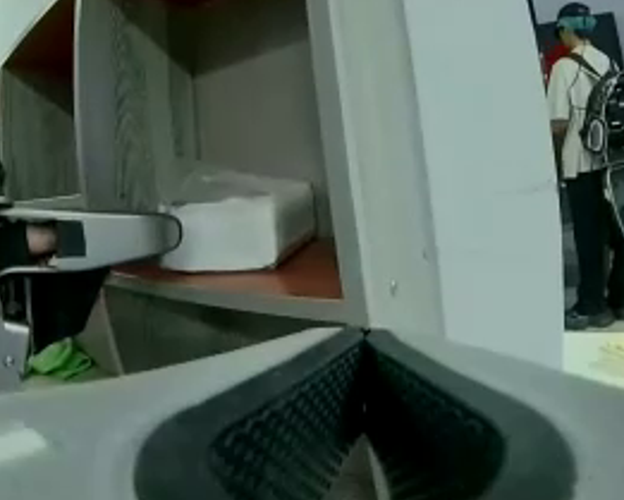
Q1. The point at (218, 70) and the point at (39, 197): which of them is farther from the lens?
A: the point at (218, 70)
B: the point at (39, 197)
A1. B: the point at (39, 197)

Q2. Quick one: depth of the point at (541, 142)?
A: 210 millimetres
B: 96 millimetres
A2. A: 210 millimetres

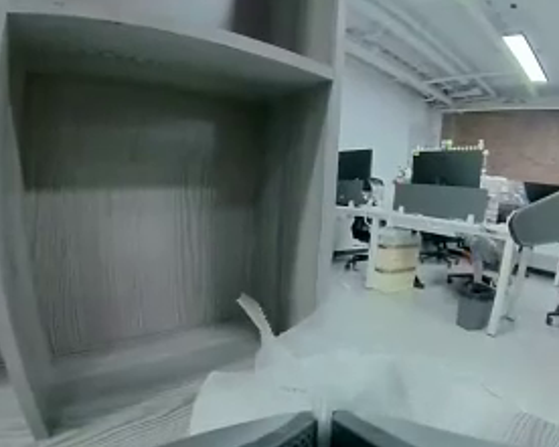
Q3. The point at (173, 340) and the point at (458, 53): which of them is farther from the lens?
A: the point at (458, 53)
B: the point at (173, 340)
A3. A: the point at (458, 53)

Q4. Quick one: depth of the point at (177, 213)?
A: 194 millimetres
B: 330 millimetres
C: 114 millimetres
D: 67 millimetres
A4. B: 330 millimetres

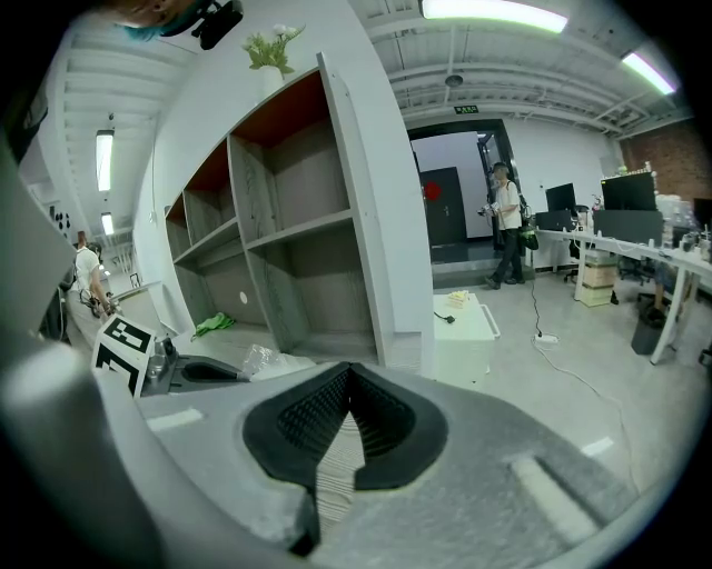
Q5. The point at (365, 187) and the low white cabinet near (467, 321): which of them is farther from the lens?
A: the point at (365, 187)
B: the low white cabinet near (467, 321)
A5. B: the low white cabinet near (467, 321)

Q6. Quick one: depth of the point at (457, 206)?
A: 1275 millimetres
B: 5348 millimetres
C: 2056 millimetres
D: 3316 millimetres
A6. D: 3316 millimetres

